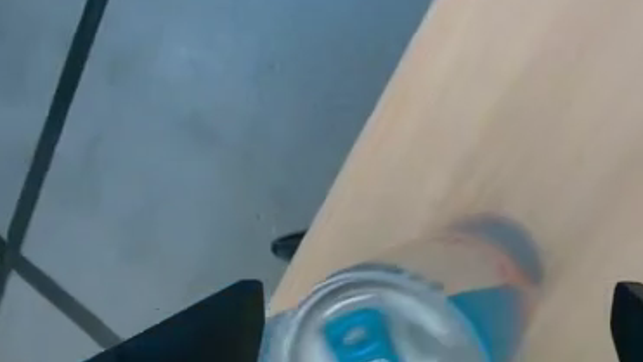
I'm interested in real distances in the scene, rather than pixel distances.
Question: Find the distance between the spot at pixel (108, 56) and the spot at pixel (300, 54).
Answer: 56.6 centimetres.

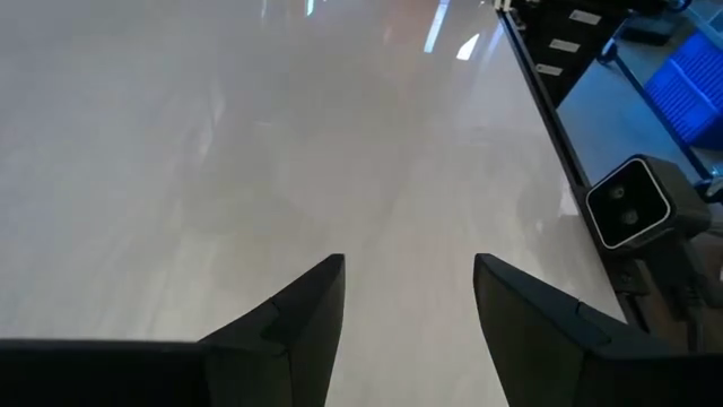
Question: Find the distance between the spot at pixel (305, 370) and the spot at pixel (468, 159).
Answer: 22.5 centimetres.

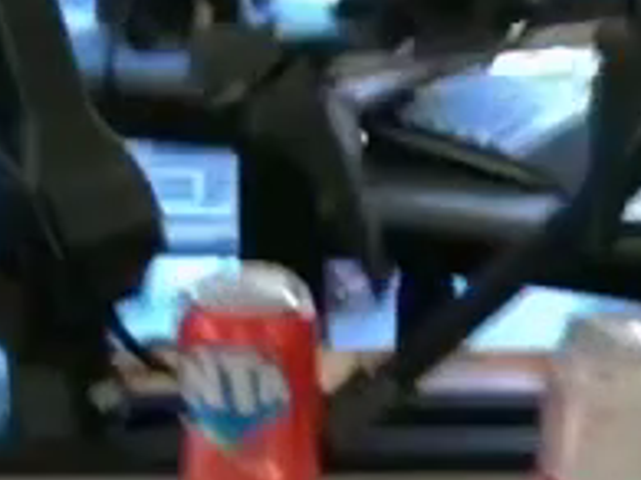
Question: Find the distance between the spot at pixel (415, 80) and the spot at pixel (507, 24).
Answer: 4.0 centimetres.

